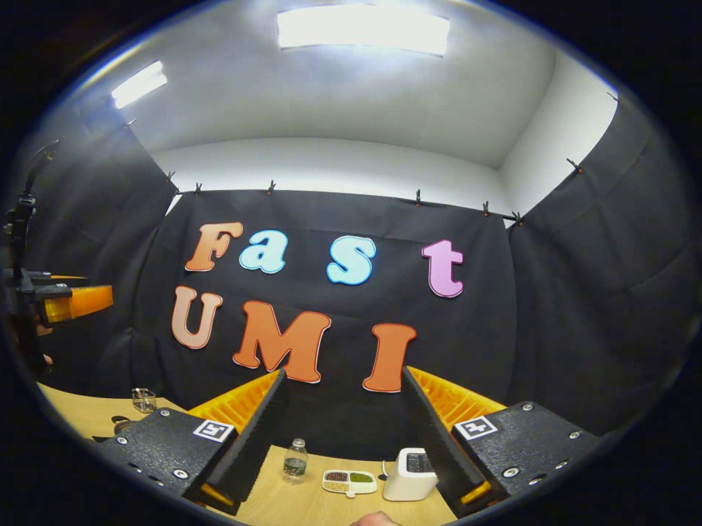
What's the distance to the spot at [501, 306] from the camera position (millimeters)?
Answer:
about 801 mm
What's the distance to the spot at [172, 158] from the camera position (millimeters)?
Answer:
about 2081 mm
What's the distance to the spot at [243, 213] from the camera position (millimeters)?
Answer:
about 1004 mm
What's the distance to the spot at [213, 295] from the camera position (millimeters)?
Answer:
about 830 mm
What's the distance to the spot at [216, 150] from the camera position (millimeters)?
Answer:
about 2154 mm
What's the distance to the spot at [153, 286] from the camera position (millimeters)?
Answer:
about 757 mm
